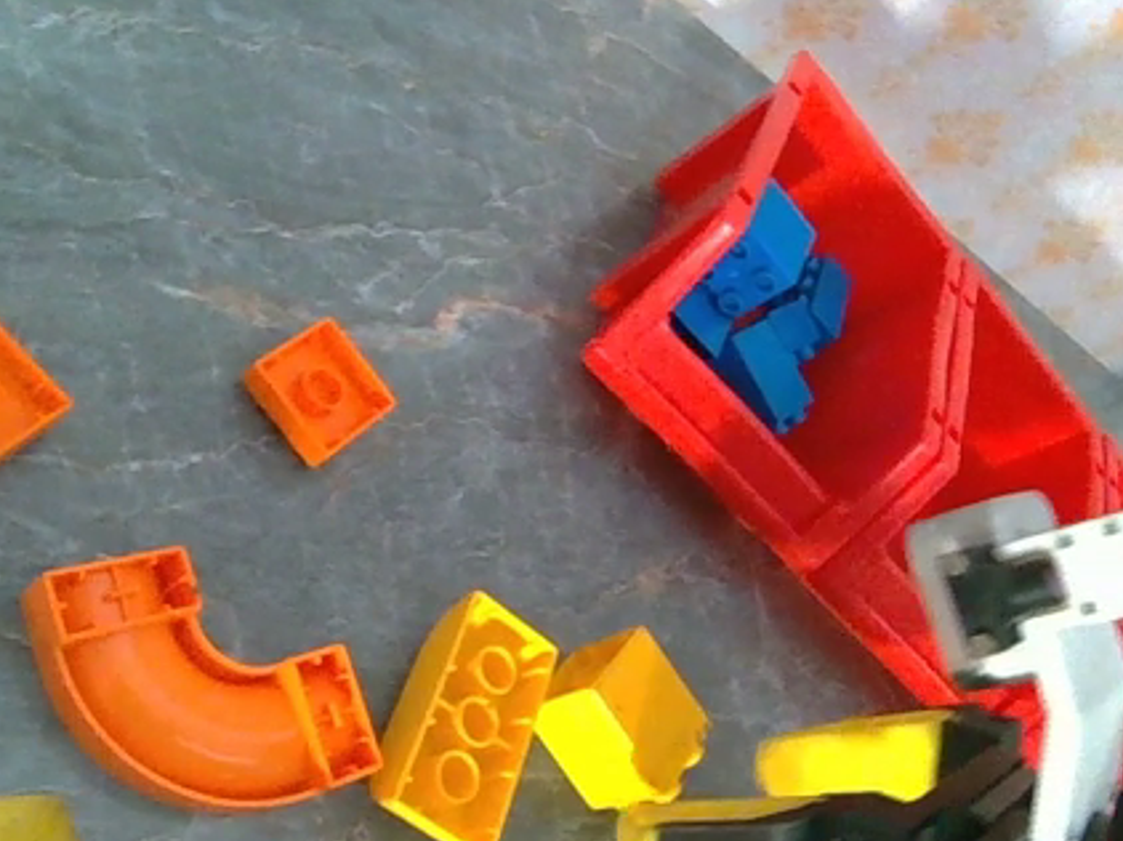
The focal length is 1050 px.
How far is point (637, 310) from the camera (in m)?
0.34
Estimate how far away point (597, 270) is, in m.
0.42
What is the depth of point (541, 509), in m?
0.35
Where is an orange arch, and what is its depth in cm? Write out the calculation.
Pixel: (192, 682)
Edge pixels: (56, 710), (346, 652)
Size in pixels = sqrt((346 - 56)**2 + (710 - 652)**2) = 296 px
True size ~ 6.5 cm
Depth = focal length * true size / size in pixels = 1050 * 6.5 / 296 = 23.1 cm
